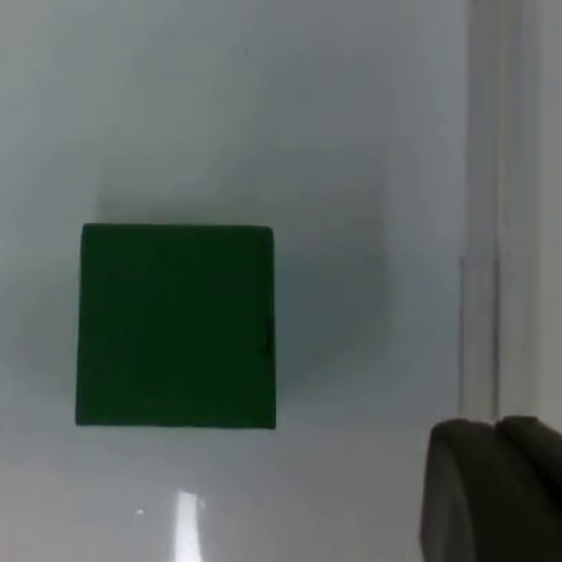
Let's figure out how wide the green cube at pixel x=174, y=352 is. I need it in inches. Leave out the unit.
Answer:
1.9
